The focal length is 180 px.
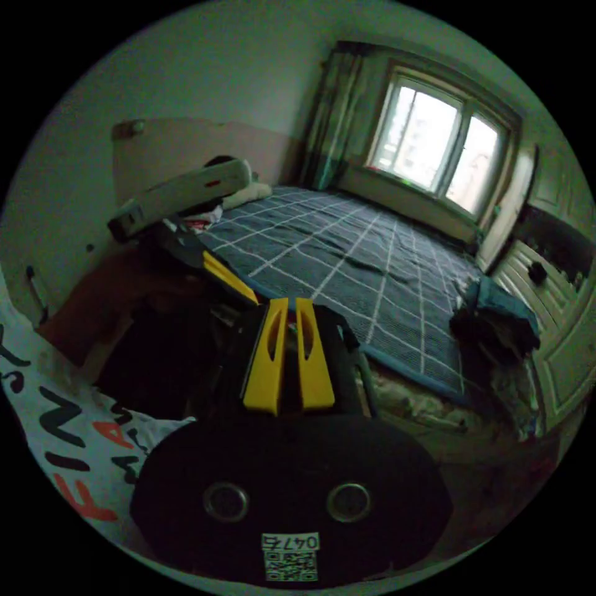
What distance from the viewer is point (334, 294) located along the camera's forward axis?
0.559 m

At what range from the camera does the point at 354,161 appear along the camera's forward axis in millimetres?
1727

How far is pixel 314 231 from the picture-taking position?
2.917ft

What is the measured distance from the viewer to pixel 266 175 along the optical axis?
1.571m

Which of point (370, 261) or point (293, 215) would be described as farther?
point (293, 215)

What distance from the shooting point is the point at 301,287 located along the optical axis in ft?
1.780

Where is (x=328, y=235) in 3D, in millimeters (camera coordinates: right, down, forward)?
(168, -360, 888)

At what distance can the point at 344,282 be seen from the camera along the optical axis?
62.1cm

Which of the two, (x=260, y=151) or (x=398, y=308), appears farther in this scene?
(x=260, y=151)

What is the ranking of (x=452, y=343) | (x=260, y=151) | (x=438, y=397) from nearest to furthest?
(x=438, y=397) → (x=452, y=343) → (x=260, y=151)

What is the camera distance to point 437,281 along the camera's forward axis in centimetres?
84.5

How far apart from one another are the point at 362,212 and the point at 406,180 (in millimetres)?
1152

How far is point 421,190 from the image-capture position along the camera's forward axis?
1589 millimetres

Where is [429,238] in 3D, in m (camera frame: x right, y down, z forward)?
(1.506, -0.737, 1.578)

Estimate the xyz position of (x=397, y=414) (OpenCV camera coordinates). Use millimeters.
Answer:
(247, 274, 340)

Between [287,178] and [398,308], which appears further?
[287,178]

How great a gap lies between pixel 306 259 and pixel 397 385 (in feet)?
1.728

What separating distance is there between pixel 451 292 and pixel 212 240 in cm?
128.7

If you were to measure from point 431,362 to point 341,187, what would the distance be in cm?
233.3

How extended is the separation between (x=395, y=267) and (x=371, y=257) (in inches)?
5.64

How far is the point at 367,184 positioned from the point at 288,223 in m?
1.714

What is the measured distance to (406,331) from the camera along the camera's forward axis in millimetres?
516

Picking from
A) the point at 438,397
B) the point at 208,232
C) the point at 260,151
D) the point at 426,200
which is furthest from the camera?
the point at 426,200
